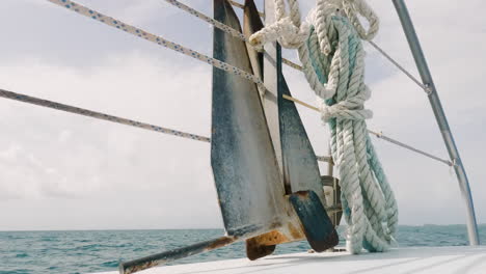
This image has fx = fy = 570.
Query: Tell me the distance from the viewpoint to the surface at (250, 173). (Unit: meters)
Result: It's about 0.98 m away.
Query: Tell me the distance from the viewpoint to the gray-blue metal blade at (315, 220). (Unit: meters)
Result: It's about 0.96 m away.
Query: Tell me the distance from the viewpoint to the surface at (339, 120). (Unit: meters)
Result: It's about 1.06 m away.
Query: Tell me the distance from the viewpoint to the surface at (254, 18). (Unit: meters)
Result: It's about 1.10 m away.
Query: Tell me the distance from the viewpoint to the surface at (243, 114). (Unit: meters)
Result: It's about 1.01 m away.
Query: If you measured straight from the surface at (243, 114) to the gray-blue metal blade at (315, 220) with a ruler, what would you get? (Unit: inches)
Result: It's about 9 in.
